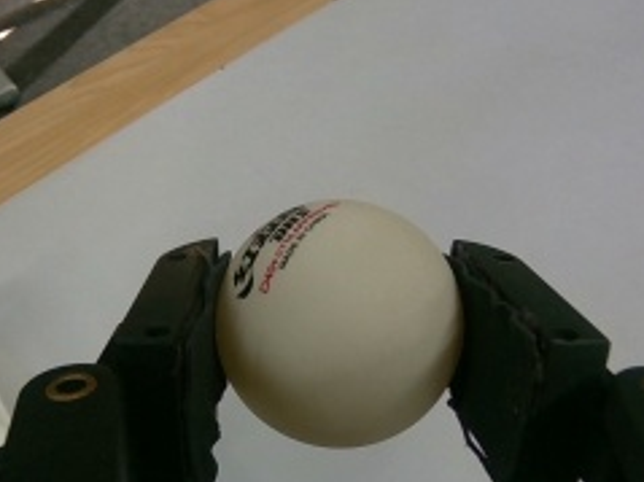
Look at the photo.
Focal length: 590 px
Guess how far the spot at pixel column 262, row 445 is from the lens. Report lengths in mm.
265 mm.

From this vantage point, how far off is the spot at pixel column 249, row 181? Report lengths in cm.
35.5 cm.

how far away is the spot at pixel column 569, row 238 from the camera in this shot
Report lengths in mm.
328 mm.

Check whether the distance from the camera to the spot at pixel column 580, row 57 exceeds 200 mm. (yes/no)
Yes.

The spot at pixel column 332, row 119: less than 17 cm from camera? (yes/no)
No.

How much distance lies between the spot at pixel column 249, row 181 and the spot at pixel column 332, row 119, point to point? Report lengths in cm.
7.2 cm.

